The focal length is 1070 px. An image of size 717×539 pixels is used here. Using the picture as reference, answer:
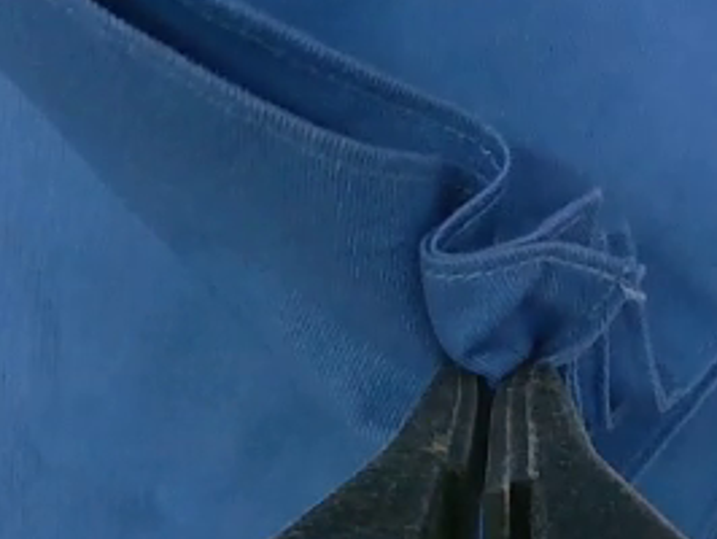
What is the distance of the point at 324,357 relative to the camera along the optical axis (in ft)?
0.660

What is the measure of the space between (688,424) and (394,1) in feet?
0.328

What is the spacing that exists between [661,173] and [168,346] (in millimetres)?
103

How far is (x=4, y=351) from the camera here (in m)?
0.225

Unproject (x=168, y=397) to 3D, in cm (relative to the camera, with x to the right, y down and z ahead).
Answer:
(-3.7, 2.5, 21.9)

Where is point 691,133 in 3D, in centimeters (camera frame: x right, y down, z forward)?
(6.4, -2.6, 19.7)

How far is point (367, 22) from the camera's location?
8.08 inches

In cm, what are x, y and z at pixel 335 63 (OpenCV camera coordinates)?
(-0.4, -3.8, 20.0)

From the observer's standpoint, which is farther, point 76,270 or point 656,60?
point 76,270

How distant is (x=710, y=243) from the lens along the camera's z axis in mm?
198

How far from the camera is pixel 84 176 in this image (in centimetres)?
22.0

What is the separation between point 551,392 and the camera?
0.126 metres

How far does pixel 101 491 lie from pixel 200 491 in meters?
0.021

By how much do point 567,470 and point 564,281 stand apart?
0.051 meters

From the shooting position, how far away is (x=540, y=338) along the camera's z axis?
0.149 metres

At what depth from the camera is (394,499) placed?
0.095 m

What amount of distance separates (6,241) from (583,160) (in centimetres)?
11.5

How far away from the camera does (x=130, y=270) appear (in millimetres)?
220
